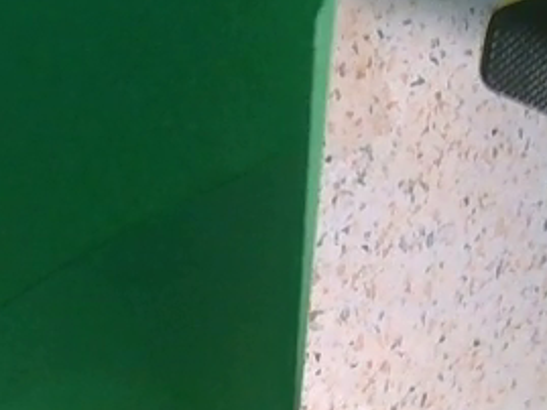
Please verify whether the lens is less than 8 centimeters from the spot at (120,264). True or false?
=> false
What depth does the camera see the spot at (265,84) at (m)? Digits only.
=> 0.118
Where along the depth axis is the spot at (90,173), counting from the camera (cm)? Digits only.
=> 11.3
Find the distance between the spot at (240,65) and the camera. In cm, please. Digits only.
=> 11.7
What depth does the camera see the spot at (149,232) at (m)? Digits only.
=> 0.115
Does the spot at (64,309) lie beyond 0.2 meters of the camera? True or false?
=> false
